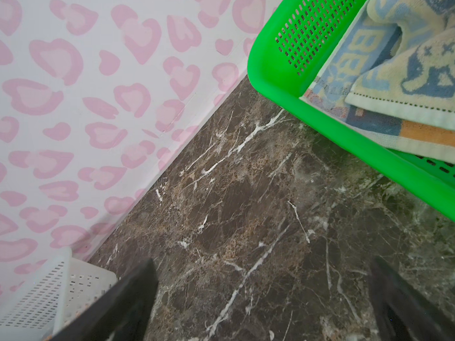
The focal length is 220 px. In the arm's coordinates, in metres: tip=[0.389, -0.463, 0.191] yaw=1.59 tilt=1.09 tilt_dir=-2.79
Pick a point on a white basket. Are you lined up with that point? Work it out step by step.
White basket: at (67, 285)
Going straight down, the gripper lands at: (348, 277)
Error right in the image ~ -0.388 m
Error up in the image ~ -0.006 m
Image right, in the arm's axes = (cos(yaw), sin(yaw)) = (cos(1.59), sin(1.59)) = (-0.019, 1.000)
Image up, in the arm's axes = (-sin(yaw), cos(yaw)) = (-1.000, -0.019)
Move = error right * image right + error up * image up = -0.388 * (-0.019, 1.000) + (-0.006) * (-1.000, -0.019) = (0.013, -0.388) m
New position = tip + move = (0.389, -0.463) + (0.013, -0.388) = (0.402, -0.851) m
Distance to move = sqrt(0.013**2 + (-0.388)**2) = 0.388 m
Lined up (within 0.02 m)? 0.388 >= 0.02, so no
